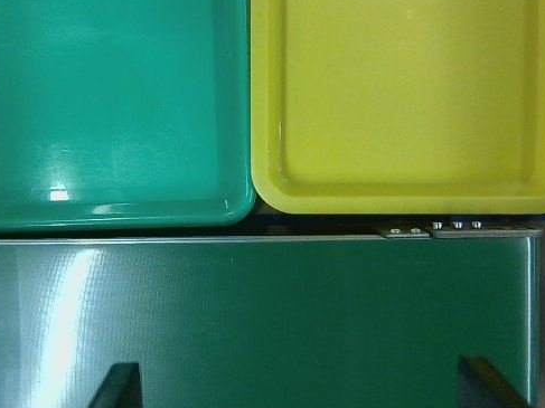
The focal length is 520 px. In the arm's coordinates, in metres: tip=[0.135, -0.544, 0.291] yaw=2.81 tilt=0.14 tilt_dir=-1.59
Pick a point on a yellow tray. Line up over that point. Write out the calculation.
Yellow tray: at (411, 62)
Spot straight below the gripper: (288, 268)
Error right in the picture: about 0.107 m
Error up in the picture: about 0.166 m
Picture right, in the arm's axes = (cos(yaw), sin(yaw)) = (cos(2.81), sin(2.81)) = (-0.946, 0.326)
Picture up, in the arm's axes = (-sin(yaw), cos(yaw)) = (-0.326, -0.946)
Move = error right * picture right + error up * picture up = 0.107 * (-0.946, 0.326) + 0.166 * (-0.326, -0.946) = (-0.155, -0.122) m
Target = tip + move = (0.135, -0.544) + (-0.155, -0.122) = (-0.020, -0.666) m
Length of the move = sqrt((-0.155)^2 + (-0.122)^2) = 0.197 m
Lined up before moving (within 0.02 m)? 0.197 >= 0.02, so no
